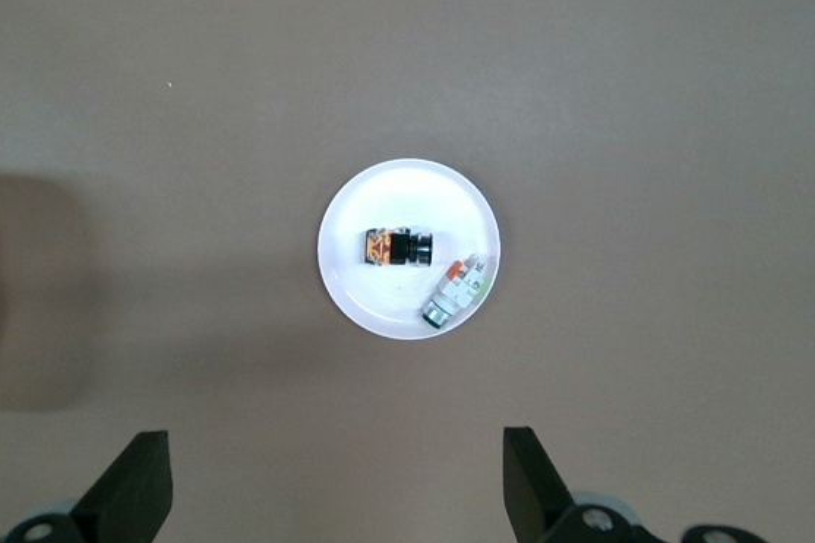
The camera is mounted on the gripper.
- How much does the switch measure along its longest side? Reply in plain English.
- That's around 8.6 centimetres.
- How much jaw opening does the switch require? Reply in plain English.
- Looks like 3.9 centimetres.
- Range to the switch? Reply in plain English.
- I'd say 56.1 centimetres.
